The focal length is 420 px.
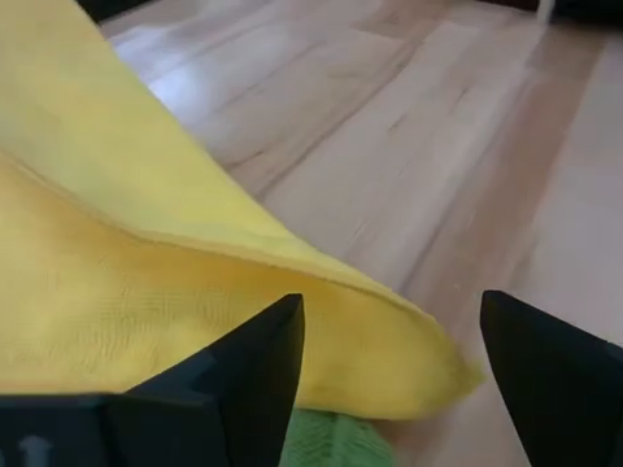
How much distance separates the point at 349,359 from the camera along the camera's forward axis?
0.12 m

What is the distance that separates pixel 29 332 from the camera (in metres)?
0.14

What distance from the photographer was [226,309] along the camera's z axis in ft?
0.47

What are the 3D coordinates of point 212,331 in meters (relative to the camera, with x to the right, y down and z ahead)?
(-0.032, 0.032, 0.139)

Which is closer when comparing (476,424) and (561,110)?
(476,424)

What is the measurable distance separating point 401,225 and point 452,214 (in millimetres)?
24

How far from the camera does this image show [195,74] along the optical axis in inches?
11.23

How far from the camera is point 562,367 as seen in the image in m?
0.07

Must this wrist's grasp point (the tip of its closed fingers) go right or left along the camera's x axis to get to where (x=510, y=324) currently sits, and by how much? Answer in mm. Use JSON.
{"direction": "right", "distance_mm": 21}

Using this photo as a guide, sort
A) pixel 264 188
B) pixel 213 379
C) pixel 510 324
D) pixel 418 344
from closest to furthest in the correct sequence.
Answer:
pixel 213 379, pixel 510 324, pixel 418 344, pixel 264 188

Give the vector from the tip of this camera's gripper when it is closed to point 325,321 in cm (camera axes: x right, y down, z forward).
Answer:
(-1.6, 0.7, 2.3)

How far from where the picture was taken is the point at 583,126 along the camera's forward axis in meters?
0.22

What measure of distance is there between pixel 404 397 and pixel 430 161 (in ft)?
0.42

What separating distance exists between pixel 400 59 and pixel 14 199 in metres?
0.23

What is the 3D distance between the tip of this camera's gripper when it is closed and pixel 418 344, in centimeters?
2.2

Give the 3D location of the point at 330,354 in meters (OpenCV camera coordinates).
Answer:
(0.006, 0.036, 0.126)

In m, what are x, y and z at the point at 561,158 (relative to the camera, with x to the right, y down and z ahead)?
(0.128, -0.039, 0.204)

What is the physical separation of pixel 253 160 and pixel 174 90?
0.09 m

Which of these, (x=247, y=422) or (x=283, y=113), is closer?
(x=247, y=422)

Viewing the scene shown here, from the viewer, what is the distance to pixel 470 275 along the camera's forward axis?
0.524 ft

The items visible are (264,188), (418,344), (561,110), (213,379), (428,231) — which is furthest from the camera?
(561,110)

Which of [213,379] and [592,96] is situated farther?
[592,96]

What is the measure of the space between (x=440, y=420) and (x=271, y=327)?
73 mm

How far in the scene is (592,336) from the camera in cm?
7.2

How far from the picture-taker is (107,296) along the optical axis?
15.0 cm

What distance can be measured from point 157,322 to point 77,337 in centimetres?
2.6

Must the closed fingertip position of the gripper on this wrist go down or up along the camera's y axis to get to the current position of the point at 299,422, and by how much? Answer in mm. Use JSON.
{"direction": "down", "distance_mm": 33}
